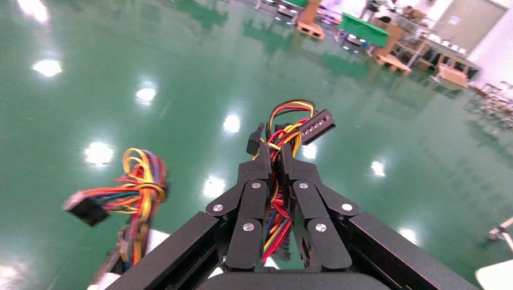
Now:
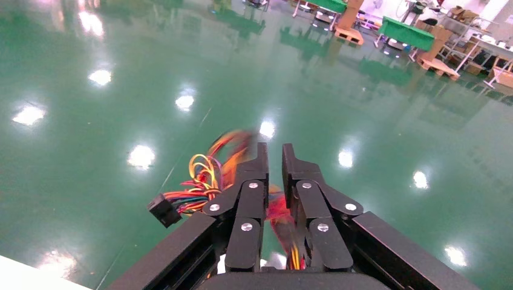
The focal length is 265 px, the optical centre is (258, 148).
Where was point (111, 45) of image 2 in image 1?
[58, 32]
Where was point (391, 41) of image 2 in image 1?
[350, 36]
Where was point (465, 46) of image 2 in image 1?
[415, 43]
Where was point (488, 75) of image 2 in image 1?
[434, 71]
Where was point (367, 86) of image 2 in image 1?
[329, 79]
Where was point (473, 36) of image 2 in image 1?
[422, 34]
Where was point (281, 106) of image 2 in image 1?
[245, 99]
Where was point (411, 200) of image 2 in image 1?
[369, 187]
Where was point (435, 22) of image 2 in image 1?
[389, 19]
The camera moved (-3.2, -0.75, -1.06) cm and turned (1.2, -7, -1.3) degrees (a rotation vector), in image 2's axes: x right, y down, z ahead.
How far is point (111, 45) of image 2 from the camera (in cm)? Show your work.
Match in image 1: (58, 32)
Lens distortion: small
Corrected for the turn = (58, 32) rotated by (-1.2, 7, 1.3) degrees = (108, 43)
Parallax in x = 108 - 111 = -3 px, too small to triangulate
Depth by eye ≈ 238.0 cm
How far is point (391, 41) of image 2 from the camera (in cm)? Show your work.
Match in image 1: (350, 36)
Lens distortion: small
Corrected for the turn = (350, 36) rotated by (-1.2, 7, 1.3) degrees = (390, 39)
Parallax in y = 39 - 41 = -2 px, too small to triangulate
Depth by eye ≈ 532.2 cm
